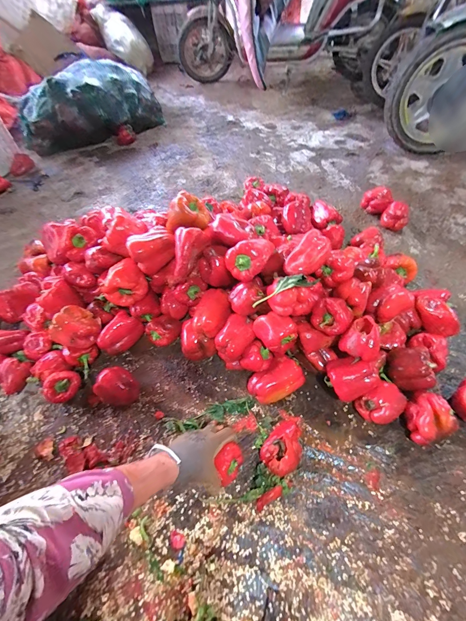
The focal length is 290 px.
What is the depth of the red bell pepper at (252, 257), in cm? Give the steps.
Edge pixels: (230, 273), (271, 242)
True size ≈ 10.7 cm
Size in pixels = √((271 - 230)² + (273 - 242)²) = 51 px
Distance = focal length · true size / size in pixels = 290 · 10.7 / 51 = 60.8 cm
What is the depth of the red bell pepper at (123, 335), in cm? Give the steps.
Edge pixels: (135, 318), (104, 352)
True size ≈ 11.6 cm
Size in pixels = √((135 - 104)² + (352 - 318)²) = 46 px
Distance = focal length · true size / size in pixels = 290 · 11.6 / 46 = 73.1 cm
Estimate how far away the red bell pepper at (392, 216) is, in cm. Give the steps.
Edge pixels: (394, 200), (394, 232)
True size ≈ 10.3 cm
Size in pixels = 232 - 200 = 32 px
Distance = focal length · true size / size in pixels = 290 · 10.3 / 32 = 93.3 cm
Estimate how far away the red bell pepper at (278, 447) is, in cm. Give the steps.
Edge pixels: (282, 420), (282, 477)
True size ≈ 11.3 cm
Size in pixels = 477 - 420 = 57 px
Distance = focal length · true size / size in pixels = 290 · 11.3 / 57 = 57.5 cm
